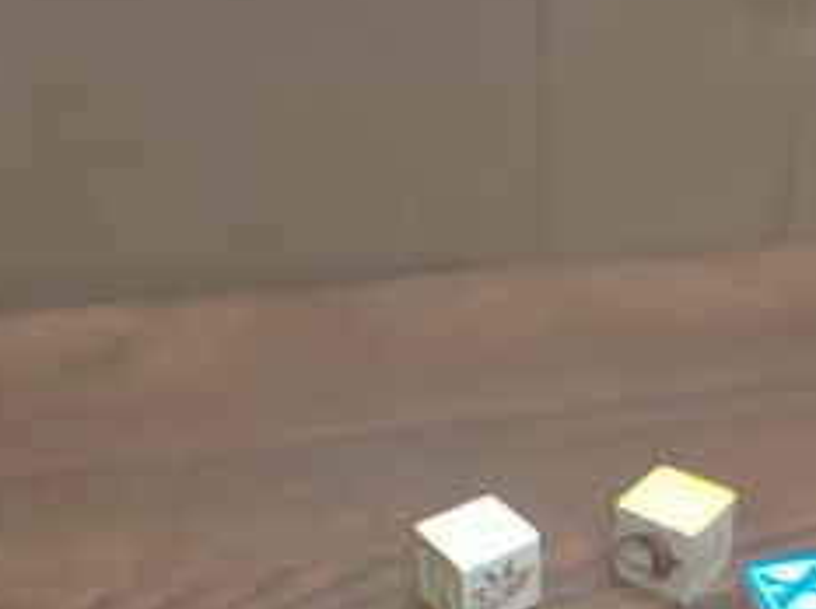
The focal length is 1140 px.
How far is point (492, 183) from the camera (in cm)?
61.5
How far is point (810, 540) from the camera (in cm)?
40.7
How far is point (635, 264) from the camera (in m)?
0.63
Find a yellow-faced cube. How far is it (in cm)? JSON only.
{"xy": [677, 509], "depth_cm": 37.6}
